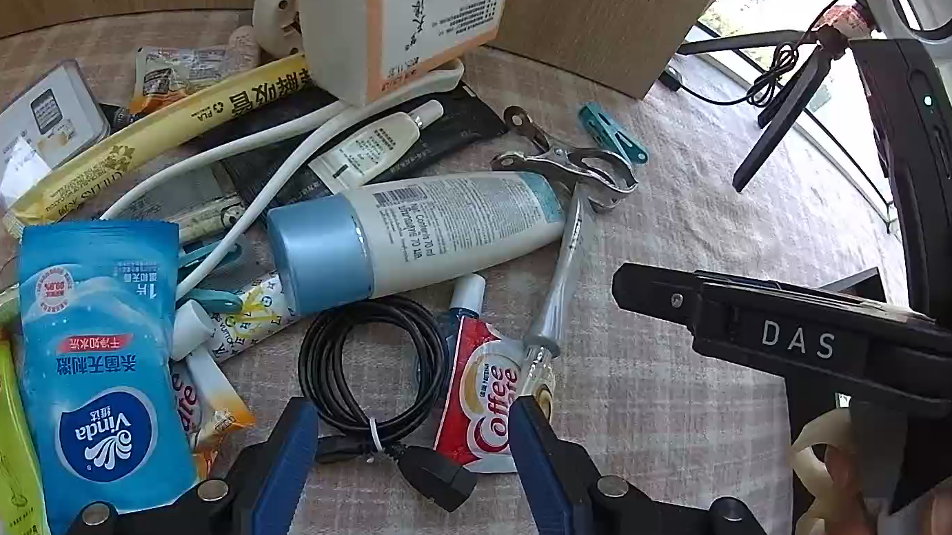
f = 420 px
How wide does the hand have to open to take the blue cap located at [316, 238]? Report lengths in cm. Roughly 3.2 cm.
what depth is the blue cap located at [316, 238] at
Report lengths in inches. Roughly 5.6 in.
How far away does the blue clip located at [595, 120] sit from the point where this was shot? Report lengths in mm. Roughly 237 mm.
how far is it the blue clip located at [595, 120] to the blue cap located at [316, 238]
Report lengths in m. Roughly 0.199 m.
